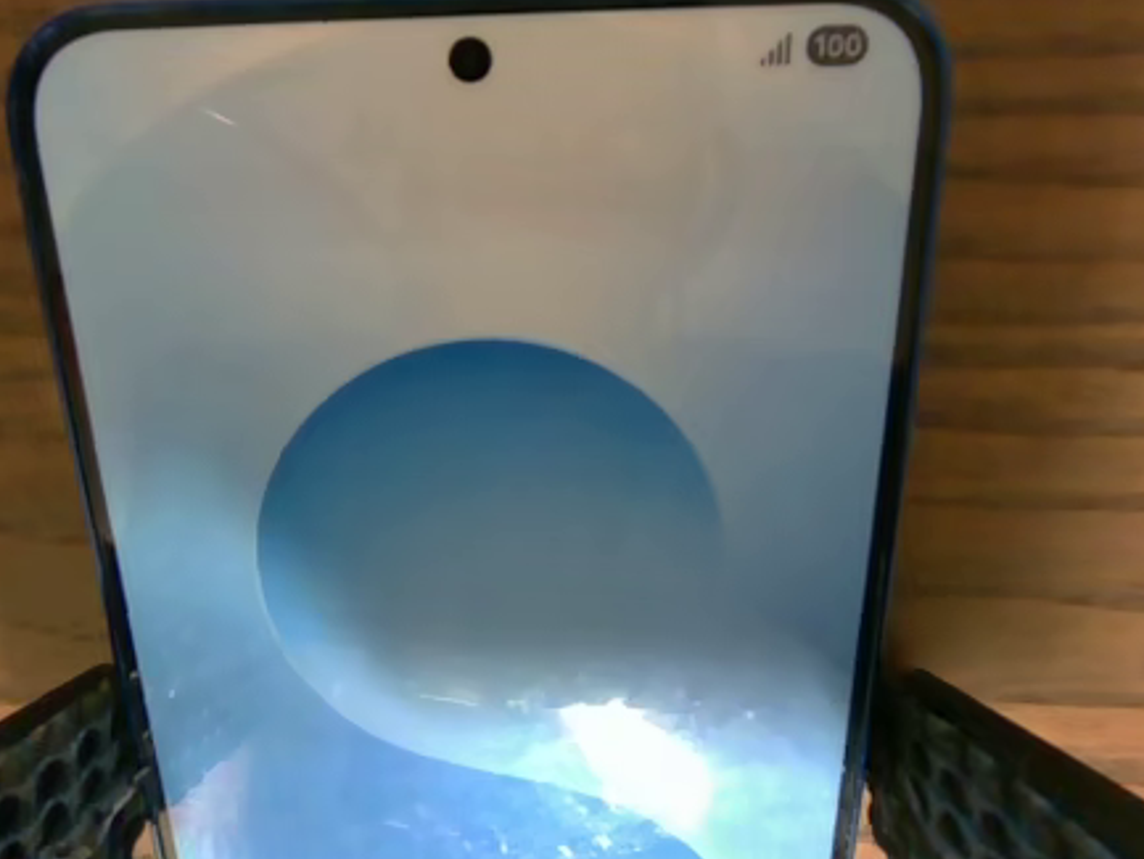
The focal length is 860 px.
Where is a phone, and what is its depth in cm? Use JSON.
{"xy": [479, 334], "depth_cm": 7.3}
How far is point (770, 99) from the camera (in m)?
0.067
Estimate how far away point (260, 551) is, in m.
0.080
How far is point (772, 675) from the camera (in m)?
0.084
